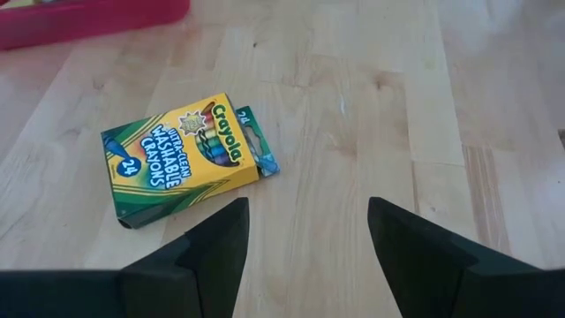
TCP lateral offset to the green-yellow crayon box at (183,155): 8 centimeters to the left
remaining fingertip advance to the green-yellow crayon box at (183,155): 10 centimeters
